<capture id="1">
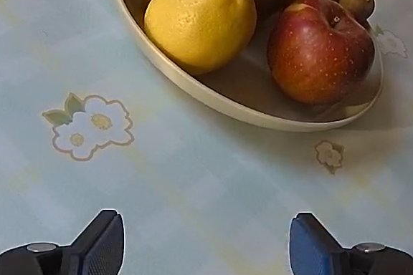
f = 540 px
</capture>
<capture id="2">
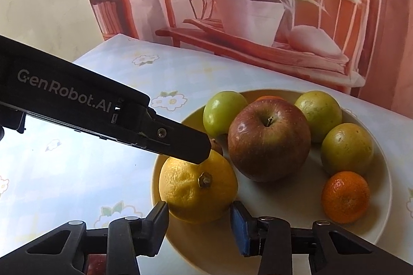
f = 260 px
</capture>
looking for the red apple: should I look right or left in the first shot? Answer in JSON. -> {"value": "right"}
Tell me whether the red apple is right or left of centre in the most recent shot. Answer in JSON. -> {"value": "right"}
